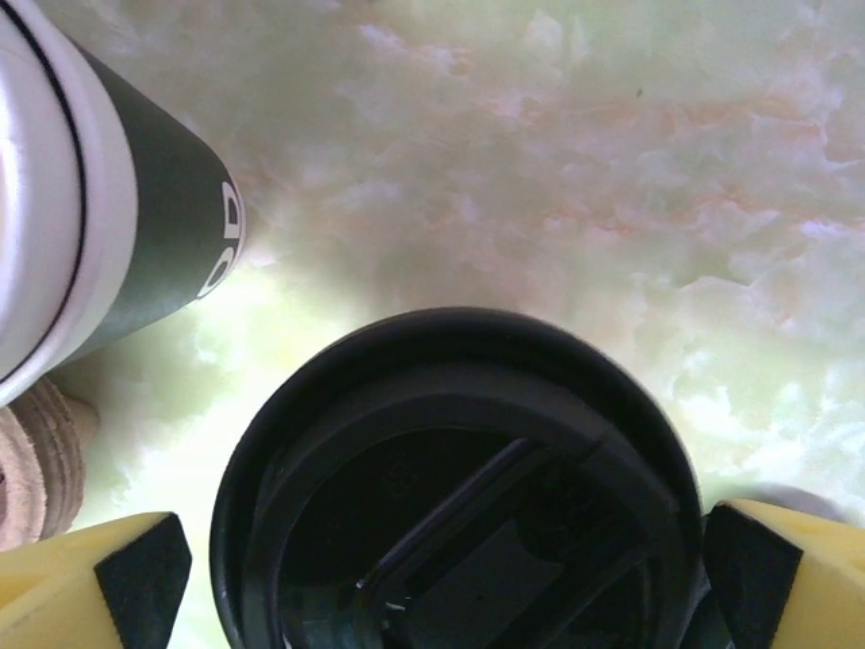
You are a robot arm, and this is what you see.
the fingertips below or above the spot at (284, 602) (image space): Above.
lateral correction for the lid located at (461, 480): 0.1 in right.
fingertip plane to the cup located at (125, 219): 1.1 in.
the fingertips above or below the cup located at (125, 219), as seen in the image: Below.
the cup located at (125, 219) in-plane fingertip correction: 2.3 in left, 1.9 in up.
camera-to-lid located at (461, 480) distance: 3.3 in.
